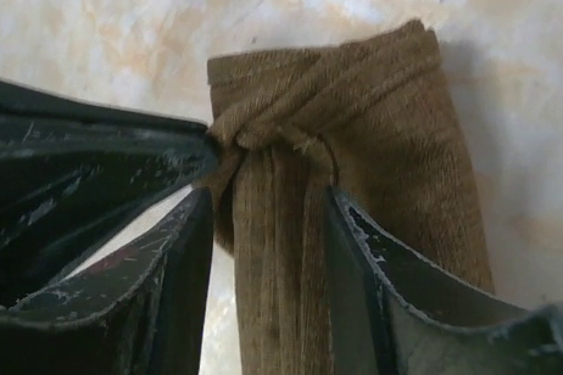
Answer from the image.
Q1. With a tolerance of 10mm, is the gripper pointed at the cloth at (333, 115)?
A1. no

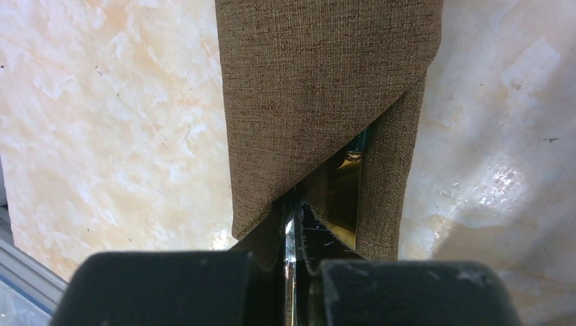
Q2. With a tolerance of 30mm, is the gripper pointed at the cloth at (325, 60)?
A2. no

